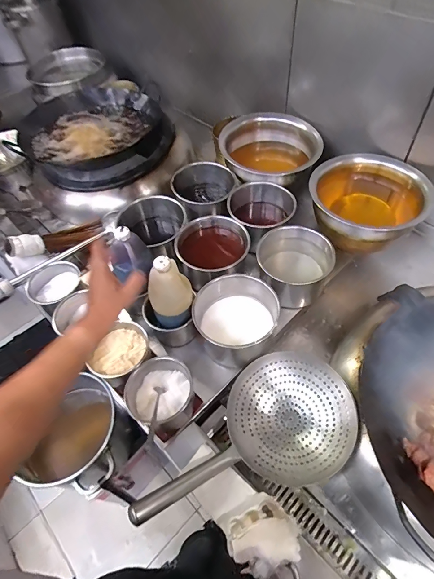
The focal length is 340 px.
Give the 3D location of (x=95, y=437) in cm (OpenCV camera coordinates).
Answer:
(-32.8, 39.9, 95.0)

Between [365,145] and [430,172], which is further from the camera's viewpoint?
[365,145]

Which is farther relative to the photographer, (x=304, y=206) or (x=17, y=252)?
(x=304, y=206)

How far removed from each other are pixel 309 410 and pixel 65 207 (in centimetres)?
87.5

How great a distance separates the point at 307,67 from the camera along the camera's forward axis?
870 millimetres

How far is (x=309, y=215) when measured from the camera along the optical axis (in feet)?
3.189

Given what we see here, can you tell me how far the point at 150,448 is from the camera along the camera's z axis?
3.488 feet

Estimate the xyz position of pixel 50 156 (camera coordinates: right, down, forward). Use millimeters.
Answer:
(-477, -381, 983)

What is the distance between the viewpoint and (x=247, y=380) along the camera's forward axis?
707mm

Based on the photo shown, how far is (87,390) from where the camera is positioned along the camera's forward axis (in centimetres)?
93.8

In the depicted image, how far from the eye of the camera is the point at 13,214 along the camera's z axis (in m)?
0.990

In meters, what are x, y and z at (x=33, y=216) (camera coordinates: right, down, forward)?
(-0.550, -0.219, 1.036)

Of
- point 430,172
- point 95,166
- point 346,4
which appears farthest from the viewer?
point 95,166

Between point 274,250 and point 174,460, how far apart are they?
49.7cm

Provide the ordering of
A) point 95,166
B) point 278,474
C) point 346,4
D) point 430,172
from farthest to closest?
point 95,166 > point 430,172 > point 346,4 > point 278,474

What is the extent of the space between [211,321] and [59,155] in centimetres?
66.4

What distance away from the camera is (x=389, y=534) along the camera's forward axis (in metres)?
0.601

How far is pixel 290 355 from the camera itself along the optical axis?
707 mm

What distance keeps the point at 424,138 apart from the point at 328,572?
2.971ft

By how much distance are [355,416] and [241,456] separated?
22.1 cm

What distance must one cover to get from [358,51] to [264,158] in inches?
14.12

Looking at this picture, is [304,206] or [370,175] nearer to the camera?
[370,175]

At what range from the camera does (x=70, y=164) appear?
1.000 metres
